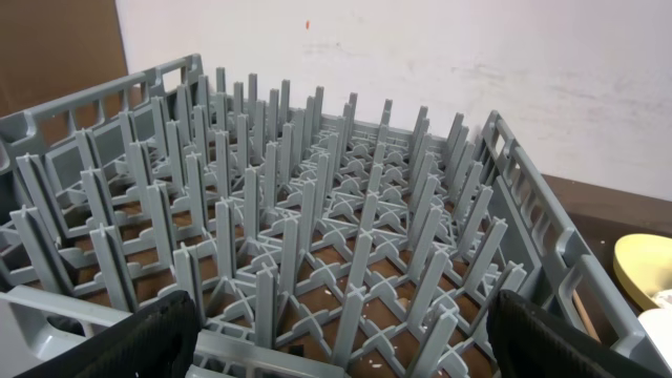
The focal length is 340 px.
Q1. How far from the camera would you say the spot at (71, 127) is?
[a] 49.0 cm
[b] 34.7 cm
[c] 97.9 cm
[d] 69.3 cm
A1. b

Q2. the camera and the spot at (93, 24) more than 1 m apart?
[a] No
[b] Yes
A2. a

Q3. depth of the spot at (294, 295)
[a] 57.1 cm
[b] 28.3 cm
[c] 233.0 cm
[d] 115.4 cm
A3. b

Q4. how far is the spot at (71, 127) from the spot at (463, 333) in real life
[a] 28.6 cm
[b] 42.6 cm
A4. b

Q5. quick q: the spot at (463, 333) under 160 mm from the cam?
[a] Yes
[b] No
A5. b

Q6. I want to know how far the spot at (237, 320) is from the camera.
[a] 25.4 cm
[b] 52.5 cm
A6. a

